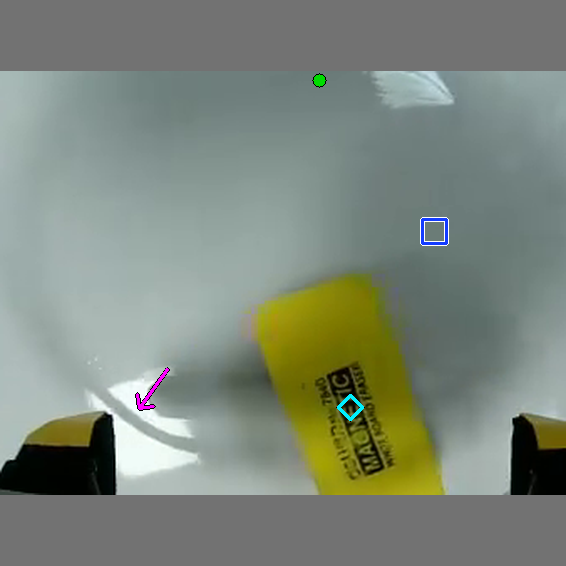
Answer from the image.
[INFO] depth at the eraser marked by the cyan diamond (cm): 13
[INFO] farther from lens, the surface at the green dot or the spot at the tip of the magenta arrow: surface at the green dot
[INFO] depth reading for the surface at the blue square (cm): 16
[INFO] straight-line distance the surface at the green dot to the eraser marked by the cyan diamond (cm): 16
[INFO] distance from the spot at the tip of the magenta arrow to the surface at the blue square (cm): 16
